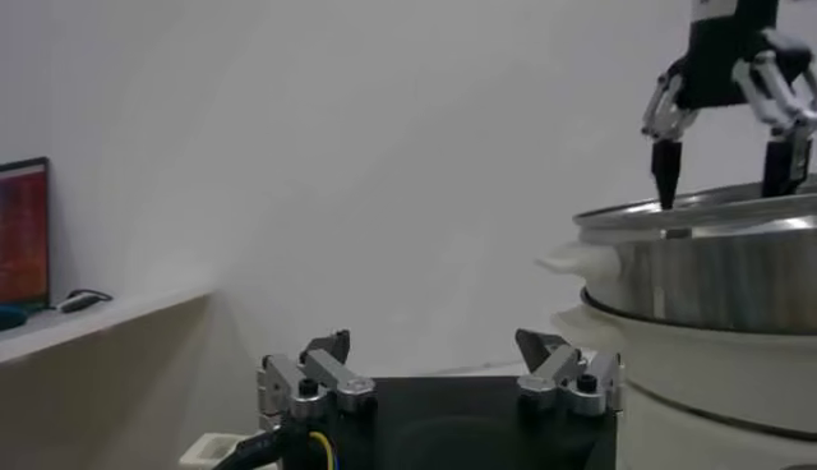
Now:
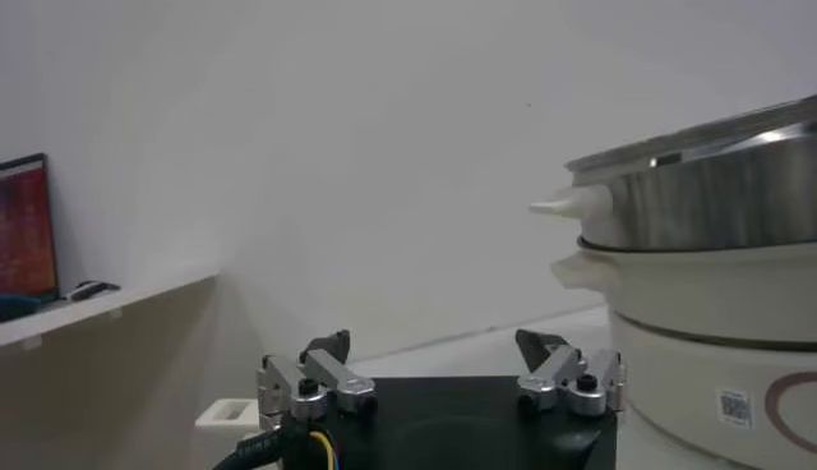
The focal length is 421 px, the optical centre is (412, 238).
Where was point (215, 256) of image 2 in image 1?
[211, 271]
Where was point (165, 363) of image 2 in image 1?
[151, 376]
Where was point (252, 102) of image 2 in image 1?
[260, 121]
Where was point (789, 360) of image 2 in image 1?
[793, 449]
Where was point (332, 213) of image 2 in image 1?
[333, 237]
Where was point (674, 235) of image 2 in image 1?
[681, 309]
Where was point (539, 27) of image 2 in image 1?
[550, 69]
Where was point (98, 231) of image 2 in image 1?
[95, 239]
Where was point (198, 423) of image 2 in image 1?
[182, 461]
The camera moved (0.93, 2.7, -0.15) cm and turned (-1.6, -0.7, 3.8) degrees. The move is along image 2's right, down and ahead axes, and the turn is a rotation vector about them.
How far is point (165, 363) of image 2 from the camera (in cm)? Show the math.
Match in image 1: (151, 376)
Lens distortion: small
Without the rotation = (151, 376) rotated by (1.6, 0.7, -3.8) degrees = (170, 379)
Shift in y = 379 - 363 = 16 px
Pixels from centre = 379 - 238 = 141 px
Depth = (focal length × move down - pixels from centre × move ahead) / shift = (421 × 2.7 - 141 × (-0.15)) / 16 = (1136.7 - (-21.15)) / 16 = 1157.85 / 16 = 72.4 cm
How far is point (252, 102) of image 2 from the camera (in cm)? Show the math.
Match in image 1: (260, 121)
Lens distortion: small
Without the rotation = (260, 121) rotated by (1.6, 0.7, -3.8) degrees = (257, 119)
Shift in y = 119 - 102 = 17 px
Pixels from centre = 119 - 238 = -119 px
Depth = (focal length × move down - pixels from centre × move ahead) / shift = (421 × 2.7 - (-119) × (-0.15)) / 17 = (1136.7 - 17.85) / 17 = 1118.85 / 17 = 65.8 cm
